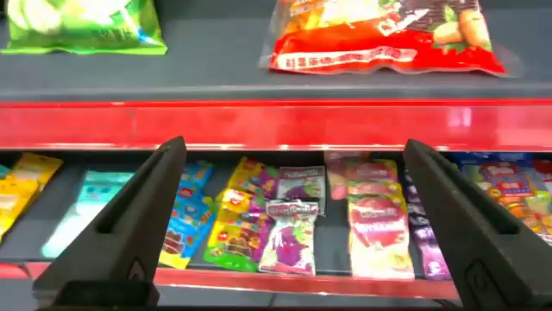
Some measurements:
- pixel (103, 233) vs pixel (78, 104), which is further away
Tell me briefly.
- For pixel (103, 233) versus pixel (78, 104), the deeper object is pixel (78, 104).
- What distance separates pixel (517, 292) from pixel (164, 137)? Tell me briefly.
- A string stretched from pixel (517, 292) to pixel (164, 137) would measure 22.4 centimetres.
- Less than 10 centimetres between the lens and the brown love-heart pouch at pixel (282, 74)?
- I can't find the brown love-heart pouch in this picture.
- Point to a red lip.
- (276, 125)
